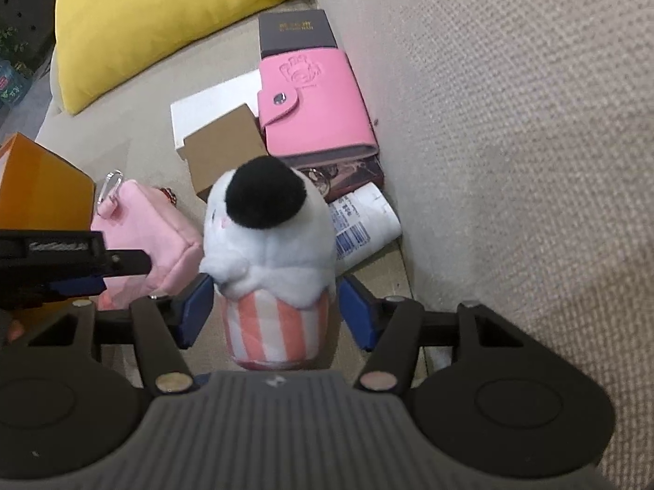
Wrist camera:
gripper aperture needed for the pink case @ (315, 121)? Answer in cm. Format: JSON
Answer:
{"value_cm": 7.6}
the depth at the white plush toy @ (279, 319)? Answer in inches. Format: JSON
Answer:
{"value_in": 4.8}
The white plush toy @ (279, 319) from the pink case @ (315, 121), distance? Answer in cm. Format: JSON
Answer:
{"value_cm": 15.1}
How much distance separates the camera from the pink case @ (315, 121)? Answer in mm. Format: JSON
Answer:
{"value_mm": 232}
